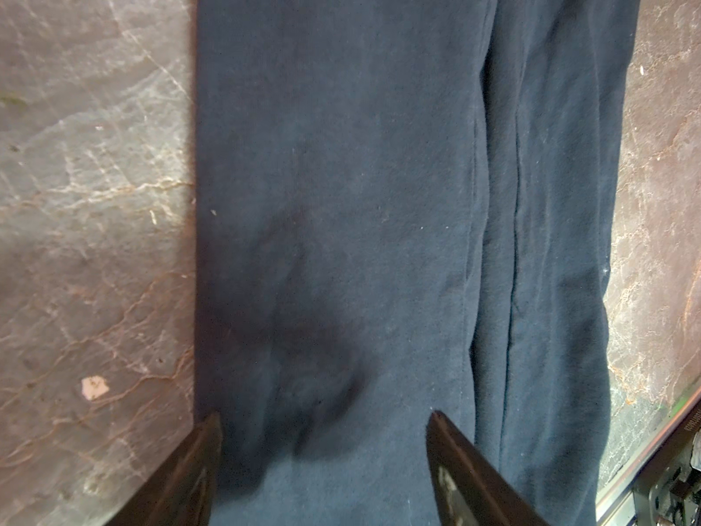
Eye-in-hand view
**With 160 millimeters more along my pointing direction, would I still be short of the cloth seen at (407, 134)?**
no

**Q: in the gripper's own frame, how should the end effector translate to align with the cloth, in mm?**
35 millimeters right / 77 millimeters up

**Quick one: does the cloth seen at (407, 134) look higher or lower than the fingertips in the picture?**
higher

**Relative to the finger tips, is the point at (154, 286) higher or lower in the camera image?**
higher

